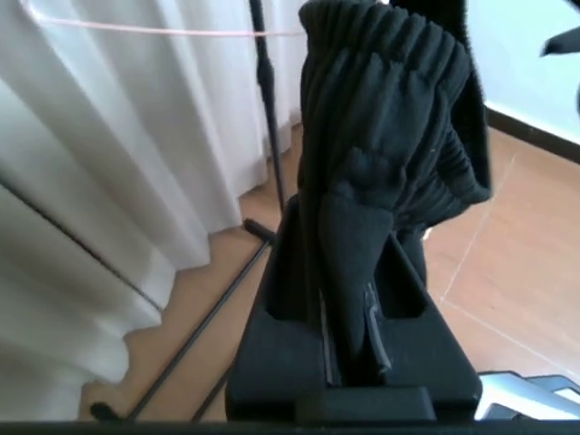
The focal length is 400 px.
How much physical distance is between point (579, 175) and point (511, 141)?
0.287 m

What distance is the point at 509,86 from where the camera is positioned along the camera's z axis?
5.021 feet

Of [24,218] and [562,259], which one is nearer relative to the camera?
[24,218]

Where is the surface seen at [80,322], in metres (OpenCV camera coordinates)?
(-0.561, 0.280, 1.064)

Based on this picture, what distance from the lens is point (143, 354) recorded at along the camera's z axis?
1.296m

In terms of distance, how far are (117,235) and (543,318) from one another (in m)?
1.331

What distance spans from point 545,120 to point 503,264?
2.095 feet

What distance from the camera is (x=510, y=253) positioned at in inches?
54.84

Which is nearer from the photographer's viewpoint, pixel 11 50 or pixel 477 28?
pixel 11 50

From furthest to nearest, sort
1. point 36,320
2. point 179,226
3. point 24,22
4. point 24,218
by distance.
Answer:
point 179,226
point 36,320
point 24,218
point 24,22

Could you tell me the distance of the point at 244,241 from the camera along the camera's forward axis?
4.868 feet

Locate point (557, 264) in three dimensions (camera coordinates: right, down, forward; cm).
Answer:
(94.3, 16.4, 135.7)

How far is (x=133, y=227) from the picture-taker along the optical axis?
1116mm

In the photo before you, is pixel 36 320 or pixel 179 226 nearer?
pixel 36 320

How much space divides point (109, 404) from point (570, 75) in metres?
1.901

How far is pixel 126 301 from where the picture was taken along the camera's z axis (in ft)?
3.717

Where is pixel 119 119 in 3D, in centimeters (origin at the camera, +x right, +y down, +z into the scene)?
(-36.9, -21.3, 86.0)

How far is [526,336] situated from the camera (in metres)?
1.241

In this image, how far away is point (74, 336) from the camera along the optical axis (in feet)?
3.385

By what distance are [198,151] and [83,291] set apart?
1.545 ft

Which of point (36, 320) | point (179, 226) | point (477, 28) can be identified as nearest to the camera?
point (36, 320)

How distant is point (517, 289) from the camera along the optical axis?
132.4cm

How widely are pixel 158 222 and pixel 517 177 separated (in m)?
1.367
